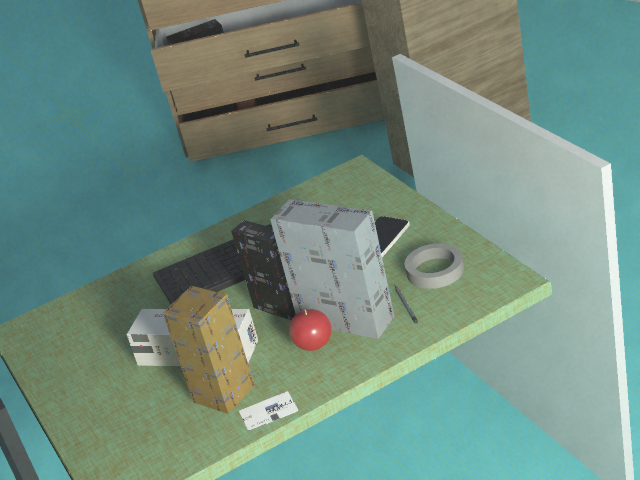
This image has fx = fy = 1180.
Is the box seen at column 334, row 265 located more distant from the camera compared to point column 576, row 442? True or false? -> false
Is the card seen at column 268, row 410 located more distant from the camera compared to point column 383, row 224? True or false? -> false
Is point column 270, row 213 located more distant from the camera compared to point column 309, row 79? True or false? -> false
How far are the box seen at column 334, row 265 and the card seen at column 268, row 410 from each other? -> 0.26 m
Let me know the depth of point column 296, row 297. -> 2.03 m
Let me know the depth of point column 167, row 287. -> 2.22 m
